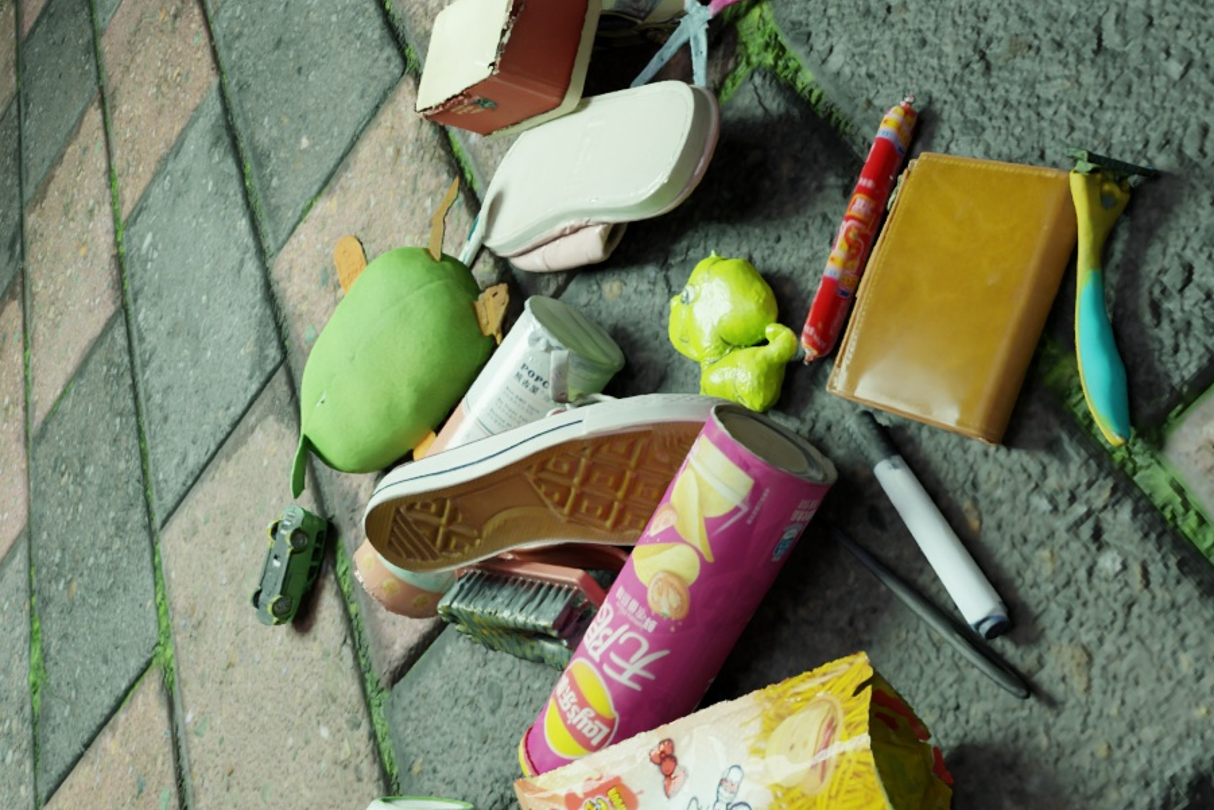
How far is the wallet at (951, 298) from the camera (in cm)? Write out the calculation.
Edge pixels: (1004, 161), (917, 422)
Physical size parallel to the image plane ≈ 13.3 cm
Size in pixels = √((1004 - 917)² + (422 - 161)²) = 275 px
Focal length ≈ 1240 px
Depth = focal length · physical size / size in pixels = 1240 · 13.3 / 275 = 60.0 cm
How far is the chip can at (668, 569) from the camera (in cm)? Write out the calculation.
Edge pixels: (760, 414), (544, 773)
Physical size parallel to the image plane ≈ 20.9 cm
Size in pixels = √((760 - 544)² + (773 - 414)²) = 419 px
Depth = focal length · physical size / size in pixels = 1240 · 20.9 / 419 = 61.9 cm
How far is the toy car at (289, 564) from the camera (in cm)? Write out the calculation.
Edge pixels: (305, 509), (274, 625)
Physical size parallel to the image plane ≈ 9.2 cm
Size in pixels = √((305 - 274)² + (625 - 509)²) = 120 px
Depth = focal length · physical size / size in pixels = 1240 · 9.2 / 120 = 95.1 cm
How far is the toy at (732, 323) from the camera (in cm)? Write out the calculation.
Edge pixels: (692, 269), (774, 404)
Physical size parallel to the image plane ≈ 8.9 cm
Size in pixels = √((774 - 692)² + (404 - 269)²) = 158 px
Depth = focal length · physical size / size in pixels = 1240 · 8.9 / 158 = 69.8 cm
